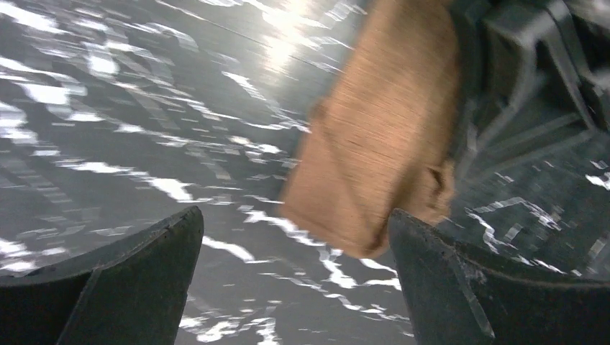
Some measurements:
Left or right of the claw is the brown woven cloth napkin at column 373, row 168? right
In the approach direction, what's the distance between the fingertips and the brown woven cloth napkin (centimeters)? approximately 6.2cm
